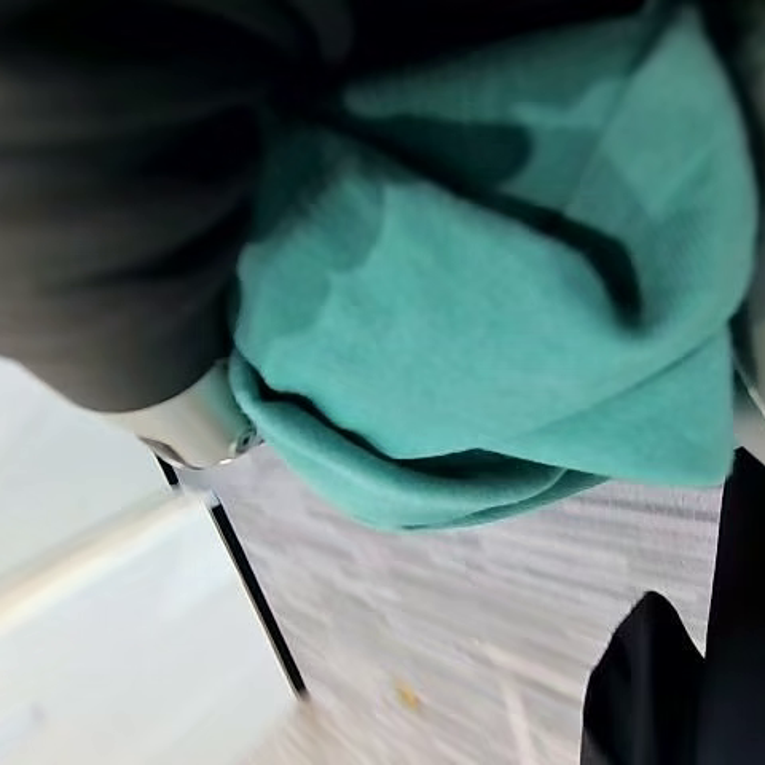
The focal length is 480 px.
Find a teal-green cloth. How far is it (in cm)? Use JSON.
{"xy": [494, 270], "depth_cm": 7.9}
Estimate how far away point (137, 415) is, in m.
0.118
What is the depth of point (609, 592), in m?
0.929
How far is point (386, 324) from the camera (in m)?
0.090
